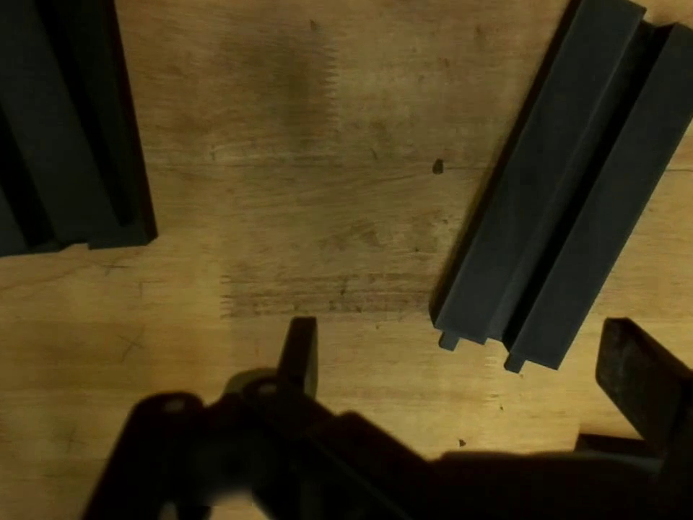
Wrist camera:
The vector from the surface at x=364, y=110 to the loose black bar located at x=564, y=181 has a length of 9.0 centimetres.
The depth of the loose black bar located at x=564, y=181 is 22.3 centimetres.
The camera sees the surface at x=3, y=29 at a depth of 18.8 centimetres.
